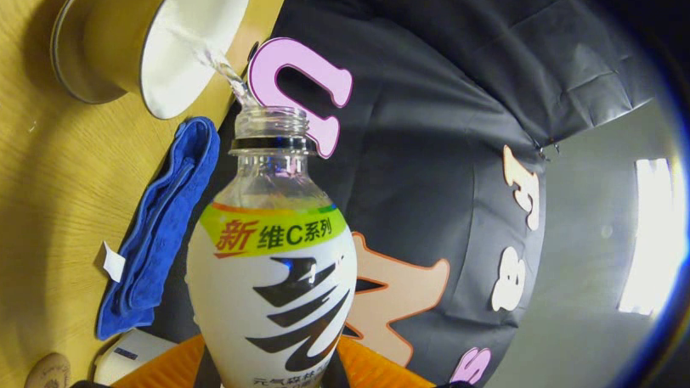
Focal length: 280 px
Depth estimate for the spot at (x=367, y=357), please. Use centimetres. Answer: About 10.3 centimetres.
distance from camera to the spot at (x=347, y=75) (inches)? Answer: About 32.0 inches.
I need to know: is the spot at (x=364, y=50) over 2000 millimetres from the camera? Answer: No.
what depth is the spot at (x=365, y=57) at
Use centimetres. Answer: About 82.7 centimetres.
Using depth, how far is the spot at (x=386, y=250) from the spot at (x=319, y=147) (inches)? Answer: About 13.9 inches.
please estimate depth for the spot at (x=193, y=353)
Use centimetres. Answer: About 8.6 centimetres.
